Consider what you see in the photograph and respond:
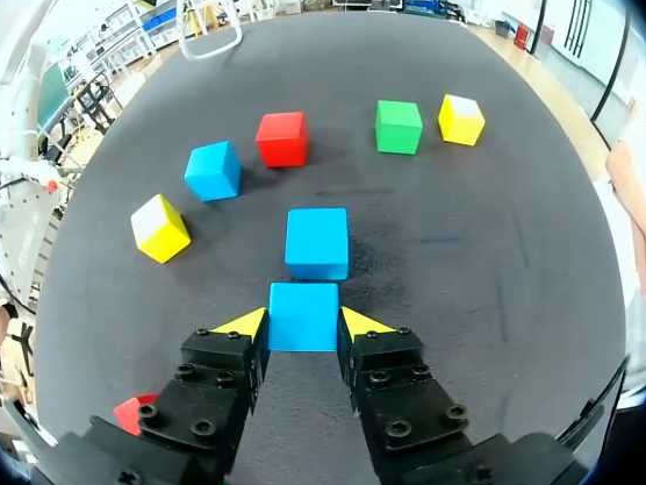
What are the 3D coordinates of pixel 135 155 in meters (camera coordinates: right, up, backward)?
(-0.214, 0.095, -0.207)

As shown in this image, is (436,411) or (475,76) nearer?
(436,411)

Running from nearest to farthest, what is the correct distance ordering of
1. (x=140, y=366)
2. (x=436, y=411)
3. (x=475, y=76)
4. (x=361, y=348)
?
(x=436, y=411)
(x=361, y=348)
(x=140, y=366)
(x=475, y=76)

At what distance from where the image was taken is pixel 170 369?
121 millimetres

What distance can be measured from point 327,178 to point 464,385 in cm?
16.3

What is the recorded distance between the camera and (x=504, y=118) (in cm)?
18.7

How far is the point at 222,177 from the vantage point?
5.82 inches

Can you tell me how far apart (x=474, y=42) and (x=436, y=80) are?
0.826 feet

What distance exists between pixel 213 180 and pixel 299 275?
87 millimetres

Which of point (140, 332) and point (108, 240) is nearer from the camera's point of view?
point (140, 332)

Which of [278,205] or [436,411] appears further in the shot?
[278,205]

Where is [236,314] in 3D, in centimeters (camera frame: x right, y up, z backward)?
(-5.0, -4.3, -13.5)

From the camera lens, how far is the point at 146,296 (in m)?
0.142

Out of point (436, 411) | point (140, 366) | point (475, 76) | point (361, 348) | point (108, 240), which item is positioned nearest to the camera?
point (436, 411)

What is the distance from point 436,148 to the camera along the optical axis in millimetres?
173

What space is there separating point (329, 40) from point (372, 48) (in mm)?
71

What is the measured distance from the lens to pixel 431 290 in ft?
0.433

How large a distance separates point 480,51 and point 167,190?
503 mm

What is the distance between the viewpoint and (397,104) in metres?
0.155

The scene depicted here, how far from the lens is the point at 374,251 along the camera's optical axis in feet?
0.474

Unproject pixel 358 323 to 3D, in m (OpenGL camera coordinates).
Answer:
(0.013, -0.030, -0.087)

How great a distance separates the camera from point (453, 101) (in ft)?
0.503

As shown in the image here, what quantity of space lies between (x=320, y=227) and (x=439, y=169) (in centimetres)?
11.1
